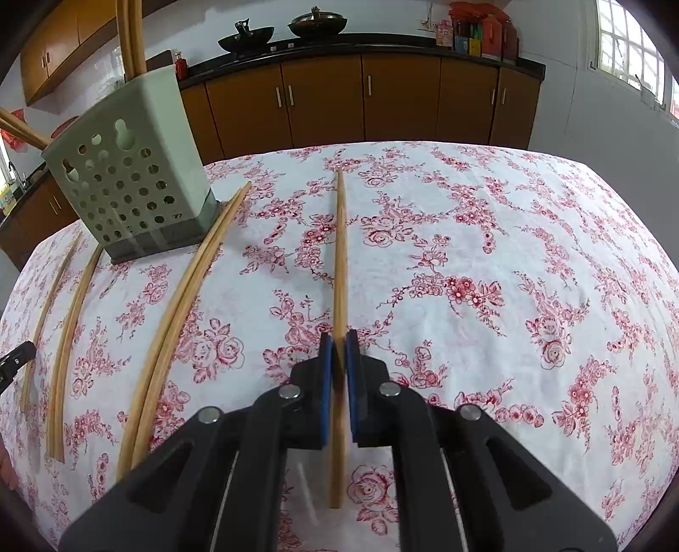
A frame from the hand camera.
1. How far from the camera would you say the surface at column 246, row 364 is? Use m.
0.125 meters
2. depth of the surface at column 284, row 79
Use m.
0.934 meters
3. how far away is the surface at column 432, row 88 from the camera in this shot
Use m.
1.015 meters
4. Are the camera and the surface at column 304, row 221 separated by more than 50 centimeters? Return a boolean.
false
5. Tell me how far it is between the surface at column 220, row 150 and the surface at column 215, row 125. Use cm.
14.6 centimeters
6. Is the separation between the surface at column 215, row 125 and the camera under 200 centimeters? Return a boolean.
true
